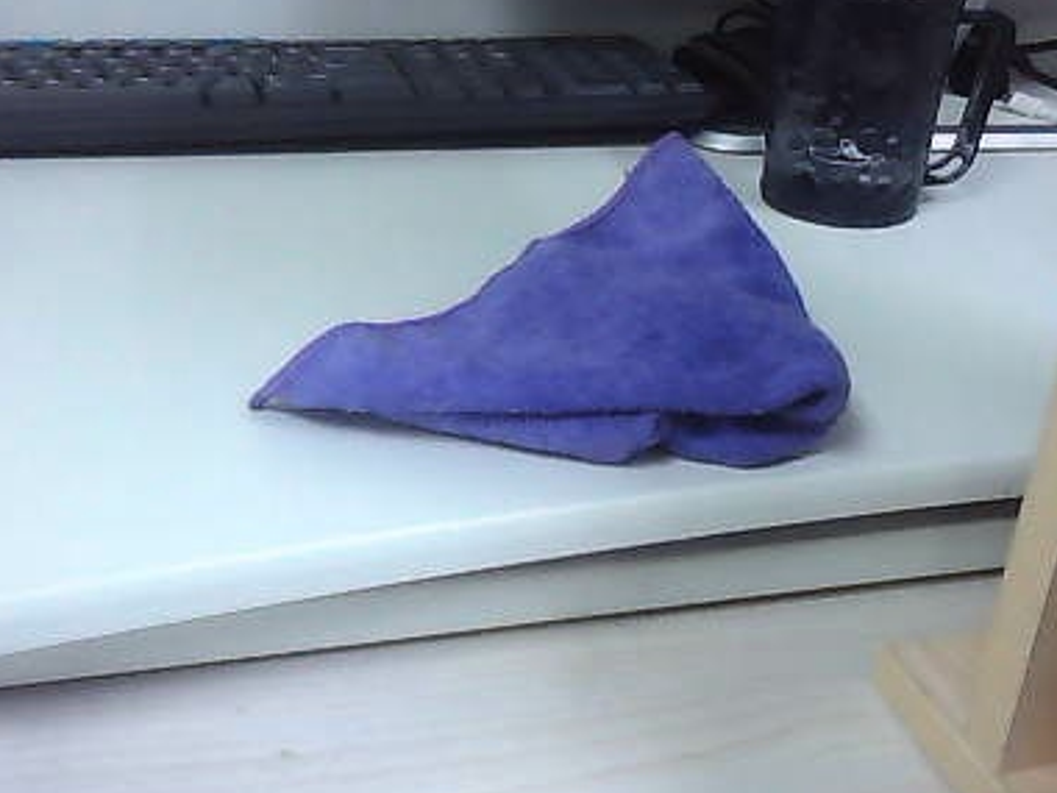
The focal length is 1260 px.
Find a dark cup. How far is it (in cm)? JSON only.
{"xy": [841, 87], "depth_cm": 52.7}
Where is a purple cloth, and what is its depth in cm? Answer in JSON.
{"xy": [593, 335], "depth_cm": 36.7}
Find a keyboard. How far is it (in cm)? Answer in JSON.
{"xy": [204, 87], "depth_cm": 59.0}
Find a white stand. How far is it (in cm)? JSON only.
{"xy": [120, 443], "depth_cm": 36.5}
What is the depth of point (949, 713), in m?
0.346
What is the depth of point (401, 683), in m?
0.363
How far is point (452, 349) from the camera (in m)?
0.364
